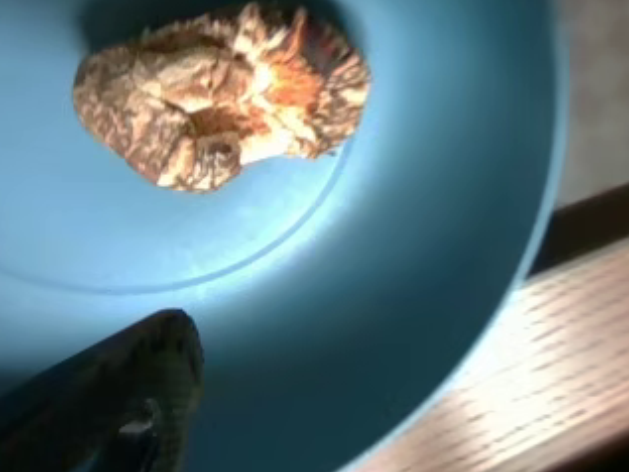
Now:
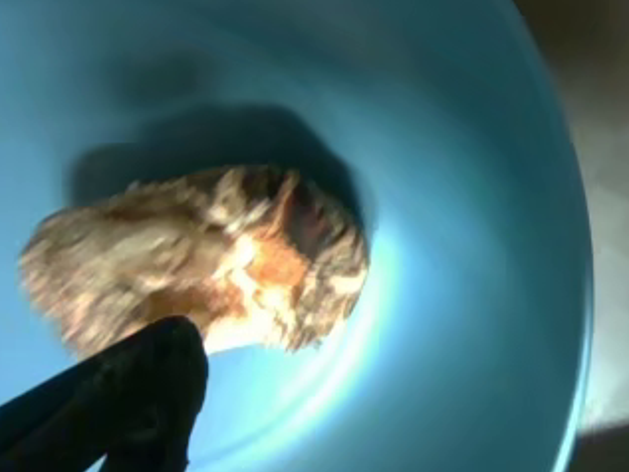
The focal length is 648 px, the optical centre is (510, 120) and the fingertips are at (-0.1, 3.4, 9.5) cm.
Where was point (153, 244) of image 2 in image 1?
[194, 69]
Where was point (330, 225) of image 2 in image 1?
[338, 47]
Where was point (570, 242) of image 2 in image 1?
[541, 45]
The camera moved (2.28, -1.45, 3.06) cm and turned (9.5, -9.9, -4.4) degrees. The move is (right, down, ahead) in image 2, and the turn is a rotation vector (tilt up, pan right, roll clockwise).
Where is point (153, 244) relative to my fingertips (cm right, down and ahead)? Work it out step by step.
Same point in image 1: (194, 69)
Lens distortion: small
Corrected for the turn = (194, 69) rotated by (-9.5, 9.9, 4.4) degrees = (324, 158)
Shift in x = 324 - 153 = 171 px
Pixels from centre = 324 - 510 = -186 px
Depth = (focal length × move right - pixels from centre × move ahead) / shift = (648 × 2.28 - (-186) × 3.06) / 171 = (1477.44 - (-569.16)) / 171 = 2046.6 / 171 = 12.0 cm
Right of the camera = (x - centre x) × depth / focal length = (153 - 510) × 12.0 / 648 = -6.6 cm
Down from the camera = (y - centre y) × depth / focal length = (244 - 120) × 12.0 / 648 = 2.3 cm
From the fingertips = (right, down, depth) - fingertips = (-6.6, 2.3, 12.0) - (-0.1, 3.4, 9.5) = (-6.5, -1.1, 2.5) cm
If I closed now, would that point be between the fingertips? no
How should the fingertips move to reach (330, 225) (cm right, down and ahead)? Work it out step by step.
Same point in image 1: (338, 47)
Lens distortion: small
Corrected for the turn = (338, 47) rotated by (-9.5, 9.9, 4.4) degrees = (456, 147)
Shift in x = 456 - 330 = 126 px
Pixels from centre = 456 - 510 = -54 px
Depth = (focal length × move right - pixels from centre × move ahead) / shift = (648 × 2.28 - (-54) × 3.06) / 126 = (1477.44 - (-165.24)) / 126 = 1642.68 / 126 = 13.0 cm
Right of the camera = (x - centre x) × depth / focal length = (330 - 510) × 13.0 / 648 = -3.6 cm
Down from the camera = (y - centre y) × depth / focal length = (225 - 120) × 13.0 / 648 = 2.1 cm
From the fingertips = (right, down, depth) - fingertips = (-3.6, 2.1, 13.0) - (-0.1, 3.4, 9.5) = (-3.5, -1.3, 3.5) cm
If I closed now, would that point be between the fingertips? no
